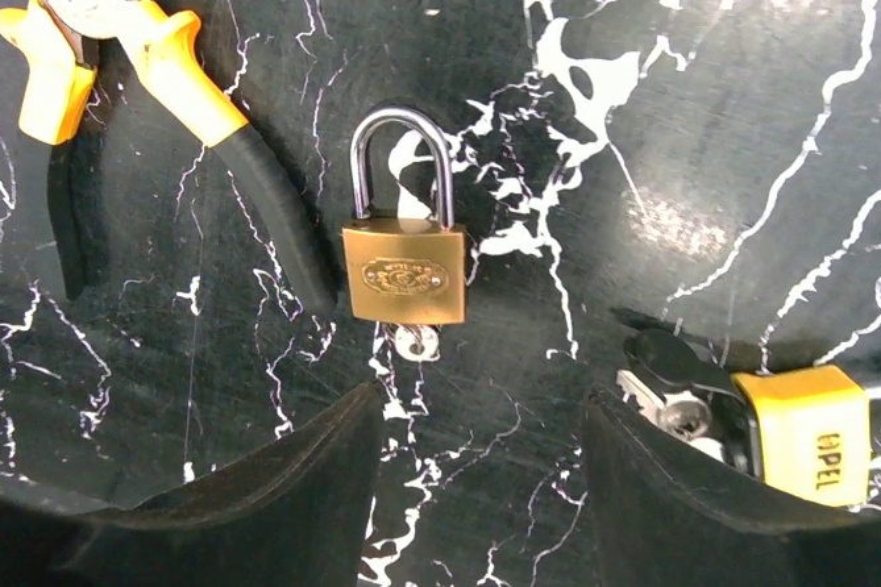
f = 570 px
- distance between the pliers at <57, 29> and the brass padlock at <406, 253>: 10.5 cm.
